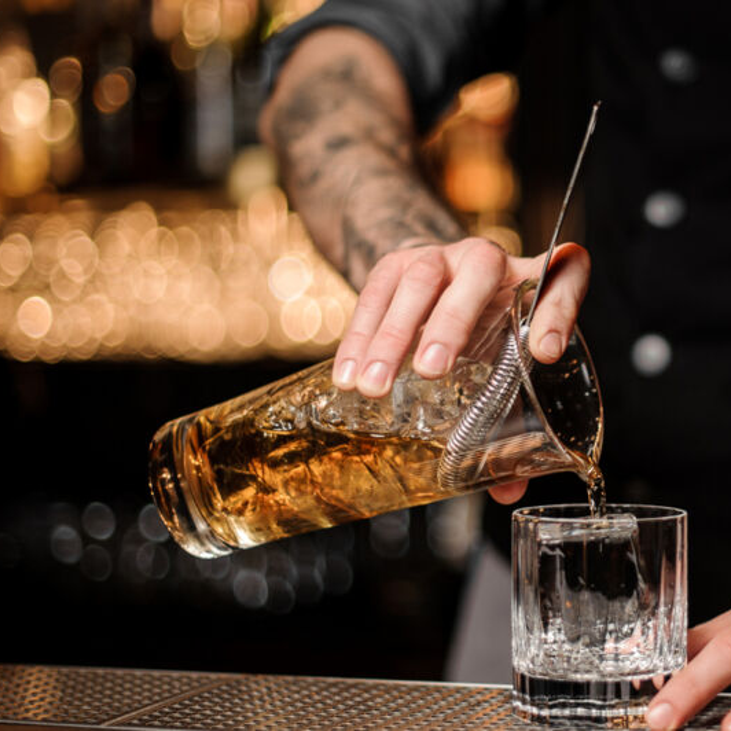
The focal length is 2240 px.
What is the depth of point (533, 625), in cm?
111.6
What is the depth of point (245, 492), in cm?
117.4
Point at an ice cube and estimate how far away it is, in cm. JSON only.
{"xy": [588, 529], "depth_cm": 110.3}
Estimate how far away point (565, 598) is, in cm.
110.7
